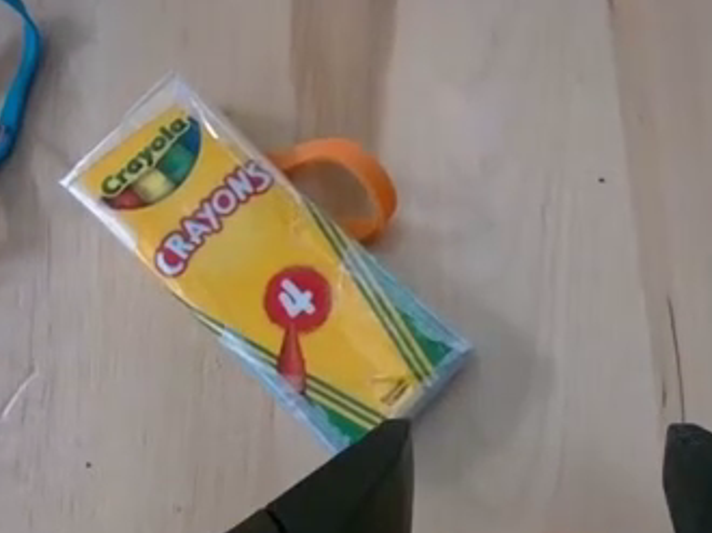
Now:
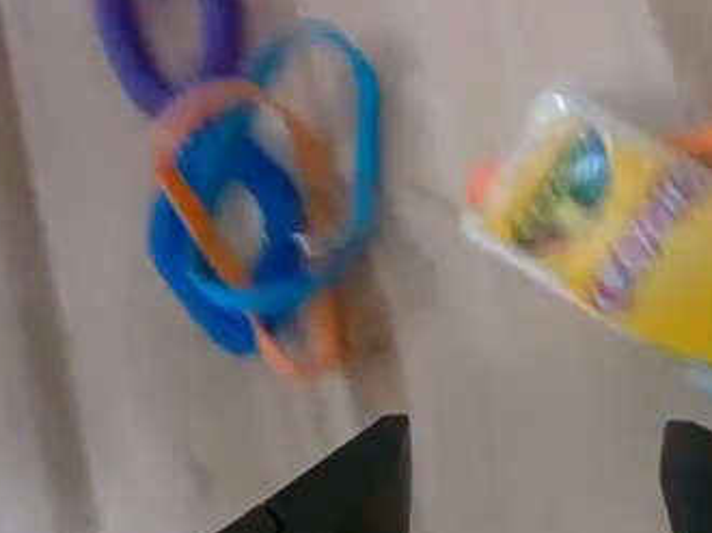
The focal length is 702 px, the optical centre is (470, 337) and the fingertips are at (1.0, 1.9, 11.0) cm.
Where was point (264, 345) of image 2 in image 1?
out of view
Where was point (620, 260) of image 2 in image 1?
[187, 230]
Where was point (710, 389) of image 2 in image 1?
[238, 357]
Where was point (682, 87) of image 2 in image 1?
[300, 118]
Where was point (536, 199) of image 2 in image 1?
[130, 165]
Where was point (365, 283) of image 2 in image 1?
out of view
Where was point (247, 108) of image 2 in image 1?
out of view
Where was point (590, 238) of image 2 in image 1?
[167, 207]
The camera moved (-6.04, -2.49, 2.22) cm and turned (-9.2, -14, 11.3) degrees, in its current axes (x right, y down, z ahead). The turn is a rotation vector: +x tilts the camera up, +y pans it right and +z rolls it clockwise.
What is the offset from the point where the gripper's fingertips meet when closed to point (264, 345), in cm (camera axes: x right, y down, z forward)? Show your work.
Match in image 1: out of view, so can't triangulate
Depth by eye ≈ 17.0 cm
Right of the camera = (x - centre x) · depth / focal length = (264 - 470) · 17.0 / 702 = -5.0 cm
Down from the camera = (y - centre y) · depth / focal length = (345 - 337) · 17.0 / 702 = 0.2 cm
From the fingertips = (right, down, depth) - fingertips = (-5.0, 0.2, 17.0) - (1.0, 1.9, 11.0) = (-6.0, -1.7, 6.0) cm
Between the fingers? no
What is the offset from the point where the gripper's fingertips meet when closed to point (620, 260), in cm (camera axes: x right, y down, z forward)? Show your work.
Match in image 1: (187, 230)
Lens distortion: small
Corrected for the turn = (187, 230) rotated by (9.2, 14, -11.3) degrees = (340, 162)
Shift in x = 340 - 620 = -280 px
Pixels from centre = 340 - 470 = -130 px
Depth = (focal length · move right - pixels from centre · move ahead) / shift = (702 · (-6.04) - (-130) · 2.22) / (-280) = (-4240.08 - (-288.6)) / (-280) = -3951.48 / (-280) = 14.1 cm
Right of the camera = (x - centre x) · depth / focal length = (620 - 470) · 14.1 / 702 = 3.0 cm
Down from the camera = (y - centre y) · depth / focal length = (260 - 337) · 14.1 / 702 = -1.5 cm
From the fingertips = (right, down, depth) - fingertips = (3.0, -1.5, 14.1) - (1.0, 1.9, 11.0) = (2.0, -3.4, 3.1) cm
Between the fingers? no
